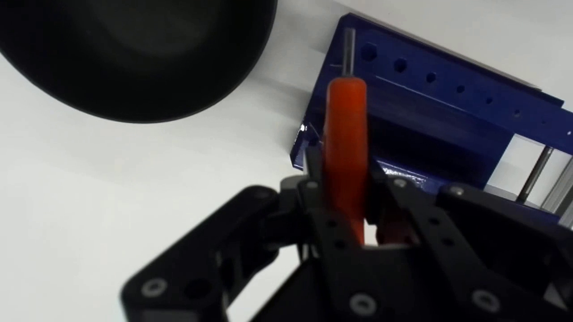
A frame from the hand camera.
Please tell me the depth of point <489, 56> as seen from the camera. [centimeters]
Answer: Approximately 31.7 cm.
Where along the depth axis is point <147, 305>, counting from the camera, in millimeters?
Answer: 71 mm, roughly.
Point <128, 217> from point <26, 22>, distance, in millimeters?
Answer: It comes to 196 mm.
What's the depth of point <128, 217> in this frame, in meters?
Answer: 0.352 m or so.
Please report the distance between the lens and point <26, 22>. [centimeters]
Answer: It's about 25.6 cm away.
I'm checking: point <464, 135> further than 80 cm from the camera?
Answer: No.
